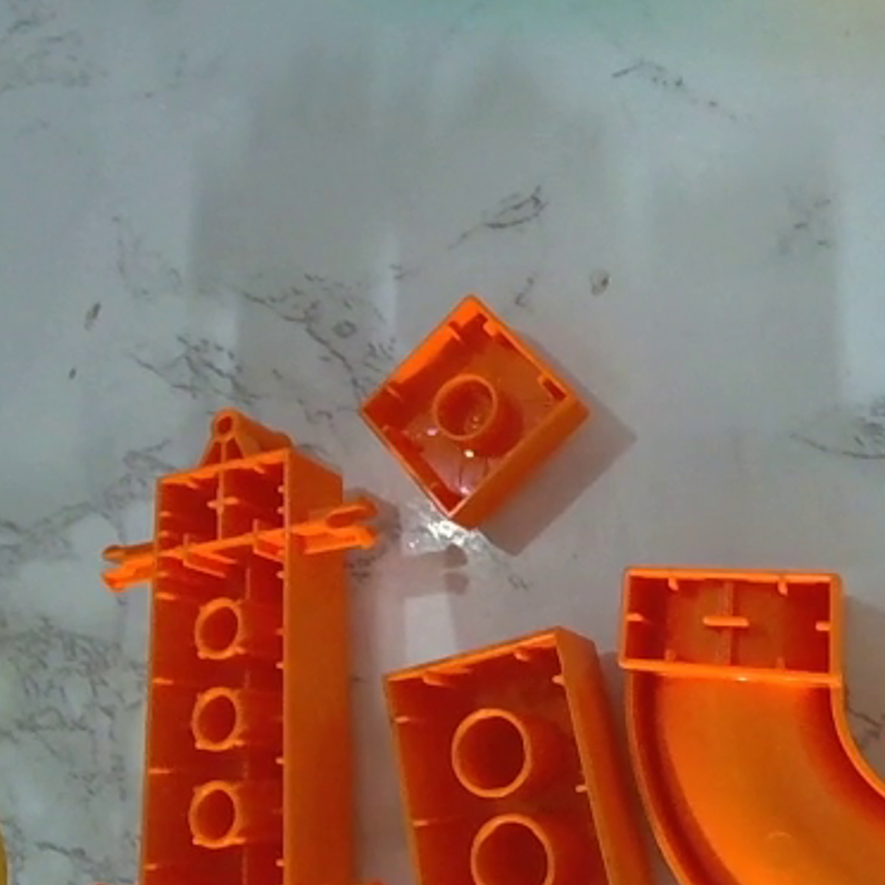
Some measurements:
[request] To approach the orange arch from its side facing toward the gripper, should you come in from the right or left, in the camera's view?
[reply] left
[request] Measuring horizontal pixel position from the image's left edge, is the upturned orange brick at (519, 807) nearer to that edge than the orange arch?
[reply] yes
